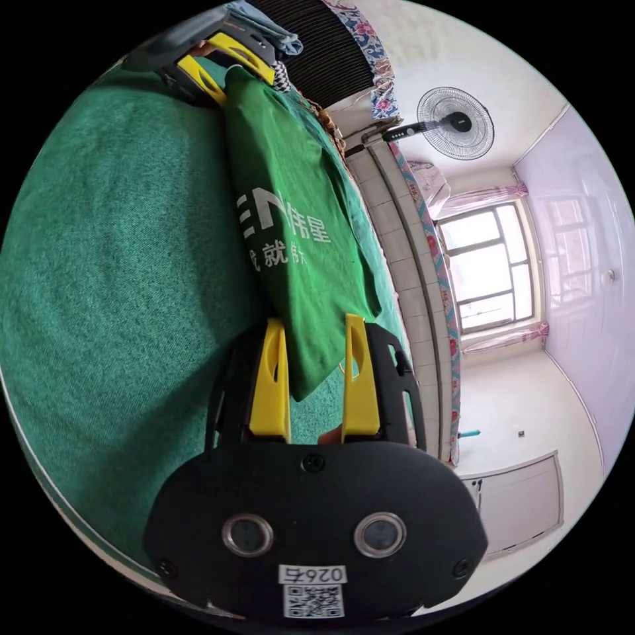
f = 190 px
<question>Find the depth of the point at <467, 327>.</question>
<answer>2.76 meters.</answer>
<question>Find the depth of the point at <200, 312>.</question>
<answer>0.10 meters.</answer>
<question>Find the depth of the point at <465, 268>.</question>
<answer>2.52 meters.</answer>
